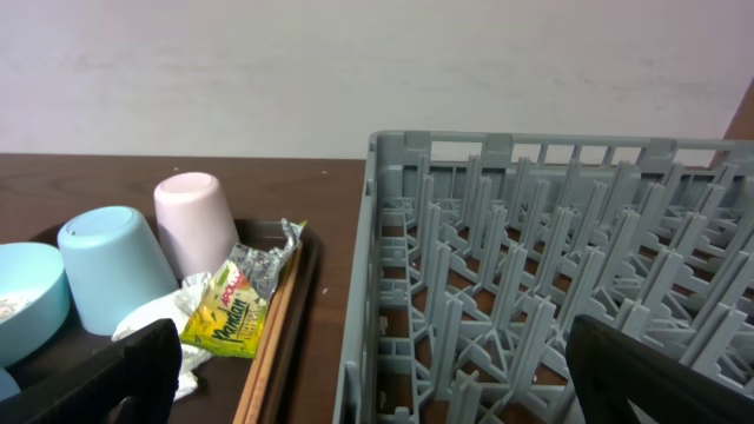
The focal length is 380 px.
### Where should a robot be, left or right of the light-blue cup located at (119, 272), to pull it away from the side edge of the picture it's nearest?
right

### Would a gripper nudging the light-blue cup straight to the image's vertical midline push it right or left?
right

